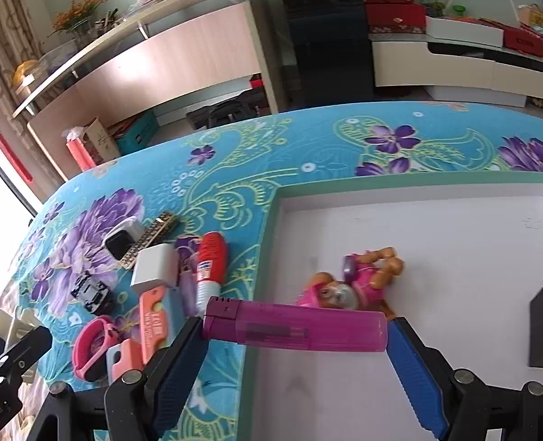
- What's the distance from my viewpoint to the point at (353, 181)?
- Approx. 0.229 m
- What's the depth to the point at (353, 178)?
- Approx. 0.228 m
- The point at (370, 422) is how far from the camera?
- Approx. 0.125 m
